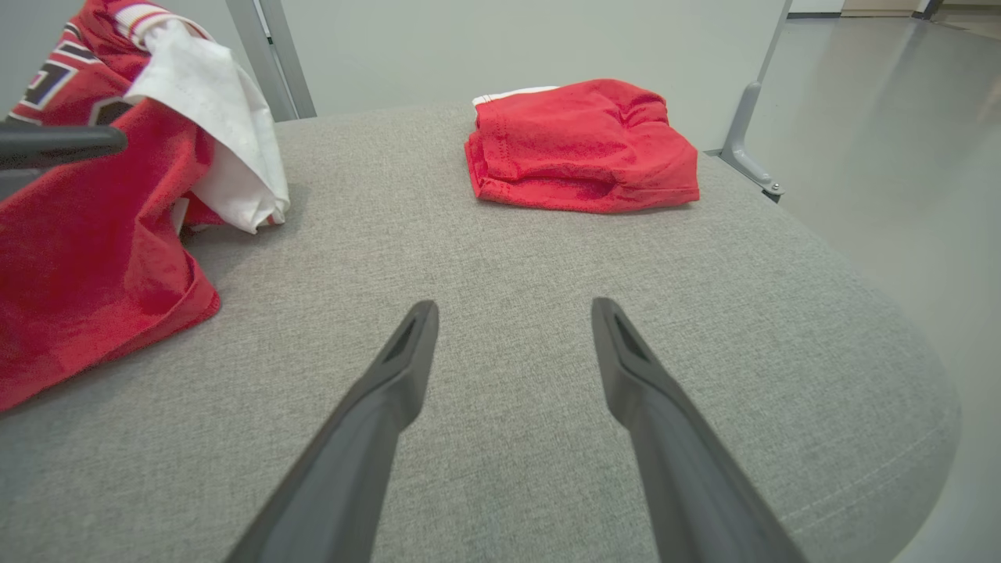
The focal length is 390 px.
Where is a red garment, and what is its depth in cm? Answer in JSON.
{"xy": [575, 147], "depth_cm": 27.1}
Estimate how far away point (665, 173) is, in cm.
25.8
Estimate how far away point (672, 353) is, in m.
0.193
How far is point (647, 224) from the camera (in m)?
0.260
